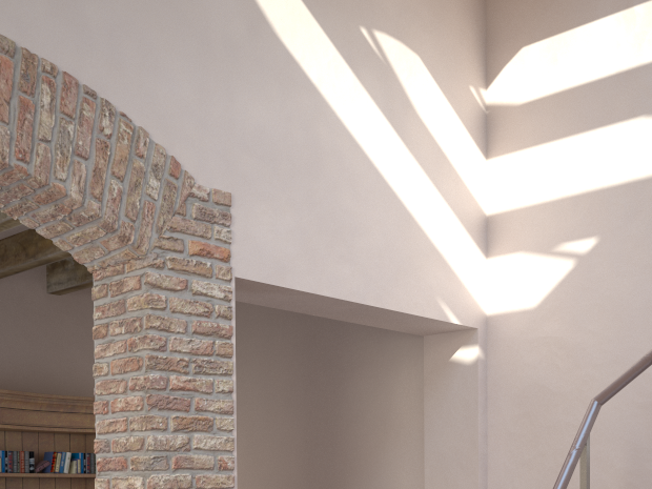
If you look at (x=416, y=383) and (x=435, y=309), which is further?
(x=416, y=383)

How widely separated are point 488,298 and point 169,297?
7.37 ft

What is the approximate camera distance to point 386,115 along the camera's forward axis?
16.7 feet

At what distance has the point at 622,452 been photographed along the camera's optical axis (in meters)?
4.75

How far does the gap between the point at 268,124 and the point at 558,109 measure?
179cm

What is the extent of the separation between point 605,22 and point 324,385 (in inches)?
104

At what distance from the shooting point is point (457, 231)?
5.41 metres

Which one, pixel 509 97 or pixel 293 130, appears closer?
pixel 293 130

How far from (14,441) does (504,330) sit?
331 cm

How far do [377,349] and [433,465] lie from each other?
900mm

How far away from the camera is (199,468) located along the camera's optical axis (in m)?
3.81

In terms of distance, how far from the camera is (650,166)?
5.00 m

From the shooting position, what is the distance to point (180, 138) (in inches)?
161

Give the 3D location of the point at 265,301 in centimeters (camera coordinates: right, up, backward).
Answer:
(-29, -27, -467)

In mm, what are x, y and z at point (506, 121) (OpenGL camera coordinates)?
(1004, 653, -5676)

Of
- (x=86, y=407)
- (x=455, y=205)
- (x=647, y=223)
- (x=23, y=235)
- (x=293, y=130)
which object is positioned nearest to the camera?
(x=293, y=130)

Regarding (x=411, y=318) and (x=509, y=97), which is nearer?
(x=411, y=318)

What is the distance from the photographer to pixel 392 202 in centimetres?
503

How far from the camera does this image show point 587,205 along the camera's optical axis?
17.1ft

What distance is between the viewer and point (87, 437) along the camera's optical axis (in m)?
6.68

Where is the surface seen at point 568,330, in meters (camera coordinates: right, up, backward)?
(1.29, -0.44, -5.12)

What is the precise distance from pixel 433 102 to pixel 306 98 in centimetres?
99

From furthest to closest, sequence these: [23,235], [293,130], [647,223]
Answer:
[23,235] → [647,223] → [293,130]
